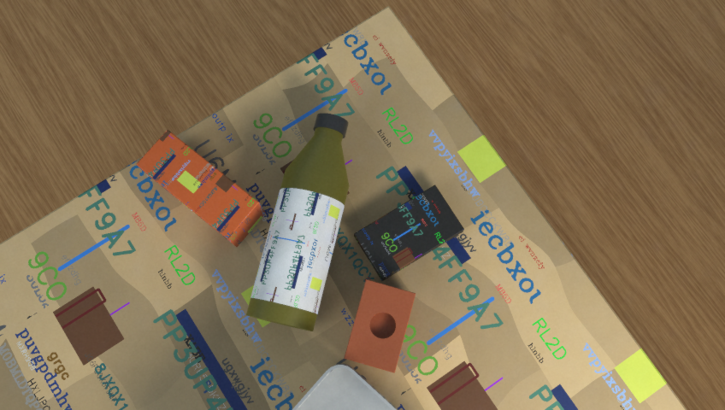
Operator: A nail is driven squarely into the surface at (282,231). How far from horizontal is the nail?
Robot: 60 deg
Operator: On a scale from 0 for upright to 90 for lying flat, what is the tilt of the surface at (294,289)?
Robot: 74 deg
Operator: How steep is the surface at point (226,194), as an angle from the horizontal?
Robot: 0 deg
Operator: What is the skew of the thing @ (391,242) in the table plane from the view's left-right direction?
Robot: 32 deg
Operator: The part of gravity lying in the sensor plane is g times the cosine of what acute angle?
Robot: 78 deg
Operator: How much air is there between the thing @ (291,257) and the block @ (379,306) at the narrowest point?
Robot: 3 cm
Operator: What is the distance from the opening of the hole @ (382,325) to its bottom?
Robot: 1 cm
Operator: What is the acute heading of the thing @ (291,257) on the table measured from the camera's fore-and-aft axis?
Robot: 10 deg
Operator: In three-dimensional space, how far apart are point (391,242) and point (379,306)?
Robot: 7 cm
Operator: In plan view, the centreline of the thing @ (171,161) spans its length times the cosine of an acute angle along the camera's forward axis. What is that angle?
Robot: 55 deg
